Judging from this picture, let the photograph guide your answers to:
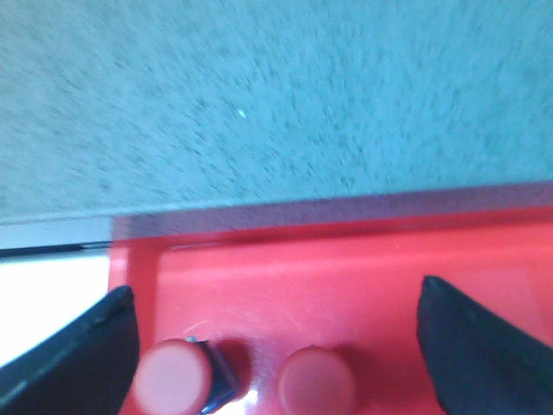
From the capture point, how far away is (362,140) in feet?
0.704

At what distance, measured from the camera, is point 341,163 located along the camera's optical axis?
0.693 ft

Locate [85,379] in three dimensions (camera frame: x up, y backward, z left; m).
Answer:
(-0.036, -0.086, 0.038)

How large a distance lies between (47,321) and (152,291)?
0.074 metres

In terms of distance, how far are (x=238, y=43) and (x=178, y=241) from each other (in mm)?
133

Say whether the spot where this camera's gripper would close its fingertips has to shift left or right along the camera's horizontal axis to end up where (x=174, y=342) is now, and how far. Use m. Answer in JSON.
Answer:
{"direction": "left", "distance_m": 0.050}

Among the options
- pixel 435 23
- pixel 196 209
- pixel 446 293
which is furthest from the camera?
pixel 435 23

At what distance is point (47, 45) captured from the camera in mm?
255

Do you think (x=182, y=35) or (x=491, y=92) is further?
(x=182, y=35)

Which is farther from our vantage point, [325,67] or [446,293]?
[325,67]

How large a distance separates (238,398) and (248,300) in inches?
2.29

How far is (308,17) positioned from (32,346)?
0.897 ft

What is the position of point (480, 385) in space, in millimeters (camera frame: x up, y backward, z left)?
(-37, -86, -41)

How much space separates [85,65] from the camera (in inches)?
9.73

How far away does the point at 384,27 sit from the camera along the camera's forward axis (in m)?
0.238

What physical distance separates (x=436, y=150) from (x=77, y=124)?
0.188 m

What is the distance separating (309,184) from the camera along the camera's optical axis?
0.209 meters

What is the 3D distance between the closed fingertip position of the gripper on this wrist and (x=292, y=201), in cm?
9.8

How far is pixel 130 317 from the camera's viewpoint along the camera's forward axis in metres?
0.107

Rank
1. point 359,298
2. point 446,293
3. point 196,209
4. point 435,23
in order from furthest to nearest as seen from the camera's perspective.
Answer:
point 359,298 > point 435,23 > point 196,209 > point 446,293

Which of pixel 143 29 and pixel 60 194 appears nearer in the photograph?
pixel 60 194

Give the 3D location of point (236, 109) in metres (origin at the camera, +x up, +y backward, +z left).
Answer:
(0.047, -0.228, 0.020)

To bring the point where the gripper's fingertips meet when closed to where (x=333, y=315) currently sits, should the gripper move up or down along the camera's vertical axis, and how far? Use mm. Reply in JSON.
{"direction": "down", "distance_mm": 44}

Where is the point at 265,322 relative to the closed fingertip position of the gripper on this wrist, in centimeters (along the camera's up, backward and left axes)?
(-4.9, -16.0, 0.8)

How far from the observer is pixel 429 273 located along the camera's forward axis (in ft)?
0.919

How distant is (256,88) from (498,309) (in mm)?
201

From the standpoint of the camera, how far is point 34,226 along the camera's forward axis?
0.220 meters
